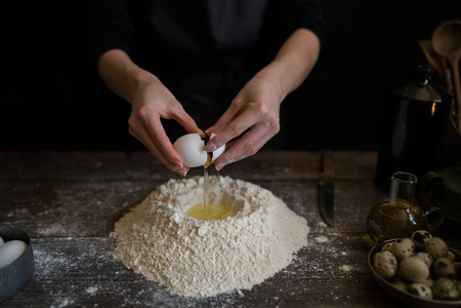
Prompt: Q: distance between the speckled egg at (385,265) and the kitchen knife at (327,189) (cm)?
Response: around 26.4 centimeters

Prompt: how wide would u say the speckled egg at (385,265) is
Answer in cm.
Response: around 2.6 centimeters

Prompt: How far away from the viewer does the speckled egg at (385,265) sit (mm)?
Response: around 631 millimeters

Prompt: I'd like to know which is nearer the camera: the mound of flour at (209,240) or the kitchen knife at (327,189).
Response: the mound of flour

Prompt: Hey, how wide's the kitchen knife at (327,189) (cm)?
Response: around 2.4 centimeters

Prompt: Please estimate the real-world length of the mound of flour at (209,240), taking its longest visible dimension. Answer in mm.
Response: around 240 millimeters

